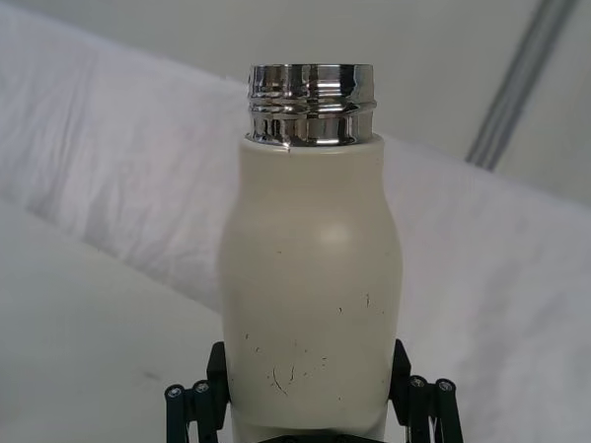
Is distance camera to the spot at 321,372 smaller than 52 millimeters? Answer yes or no.
Answer:
No
Guess how far the spot at 441,393 is from the lens. Answer in a sentence.
Answer:
From the look of it, the spot at 441,393 is 142 millimeters from the camera.
What distance separates the spot at 427,8 from the camera? Answer in a sentence.
Answer:
The camera is separated from the spot at 427,8 by 705 millimeters.
What's the camera's distance to the spot at 450,291? Tell me briefly.
Answer:
The depth at the spot at 450,291 is 507 millimeters.
